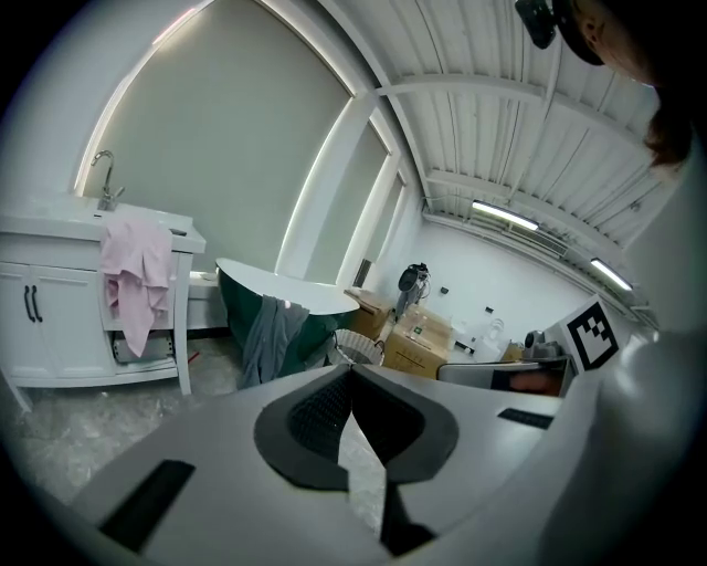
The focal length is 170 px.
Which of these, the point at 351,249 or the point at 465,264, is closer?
the point at 351,249

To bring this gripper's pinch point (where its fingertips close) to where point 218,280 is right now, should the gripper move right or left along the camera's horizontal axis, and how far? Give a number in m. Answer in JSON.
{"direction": "left", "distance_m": 0.618}

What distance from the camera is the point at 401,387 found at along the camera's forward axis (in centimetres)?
6.7

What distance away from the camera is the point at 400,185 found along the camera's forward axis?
8.393ft

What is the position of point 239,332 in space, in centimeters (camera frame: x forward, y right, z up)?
(70.9, -54.0, -23.4)

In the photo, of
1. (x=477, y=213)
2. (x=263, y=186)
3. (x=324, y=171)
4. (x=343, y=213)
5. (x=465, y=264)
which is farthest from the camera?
(x=465, y=264)

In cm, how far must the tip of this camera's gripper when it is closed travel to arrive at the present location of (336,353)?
88.3

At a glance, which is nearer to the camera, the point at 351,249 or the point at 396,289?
the point at 351,249

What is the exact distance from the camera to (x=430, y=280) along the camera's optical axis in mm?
3862

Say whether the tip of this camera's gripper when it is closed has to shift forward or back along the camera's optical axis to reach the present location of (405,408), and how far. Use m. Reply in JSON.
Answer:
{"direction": "back", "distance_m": 0.053}

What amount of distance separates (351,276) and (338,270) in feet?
0.68

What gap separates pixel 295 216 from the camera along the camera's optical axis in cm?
140.1

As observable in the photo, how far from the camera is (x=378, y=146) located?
179.3cm

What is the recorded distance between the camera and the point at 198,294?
83.6 centimetres

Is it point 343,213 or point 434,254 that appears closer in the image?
point 343,213

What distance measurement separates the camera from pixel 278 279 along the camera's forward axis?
129.1 centimetres

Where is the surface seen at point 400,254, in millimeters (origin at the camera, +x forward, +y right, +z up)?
(3475, 1087, 637)

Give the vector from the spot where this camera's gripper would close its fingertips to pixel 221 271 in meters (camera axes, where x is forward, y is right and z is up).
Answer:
(0.495, -0.554, 0.108)

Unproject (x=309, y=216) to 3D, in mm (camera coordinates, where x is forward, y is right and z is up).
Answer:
(1350, -344, 586)

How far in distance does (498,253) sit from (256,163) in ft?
14.99

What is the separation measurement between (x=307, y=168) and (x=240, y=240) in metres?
0.86

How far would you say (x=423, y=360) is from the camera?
125.8cm

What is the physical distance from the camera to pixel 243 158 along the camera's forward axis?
861 mm

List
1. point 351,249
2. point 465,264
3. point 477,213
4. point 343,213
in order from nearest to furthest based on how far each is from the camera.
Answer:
point 343,213, point 351,249, point 477,213, point 465,264

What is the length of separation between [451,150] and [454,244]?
231.2cm

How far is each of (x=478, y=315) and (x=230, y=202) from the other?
4.58 m

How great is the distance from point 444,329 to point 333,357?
1.27 m
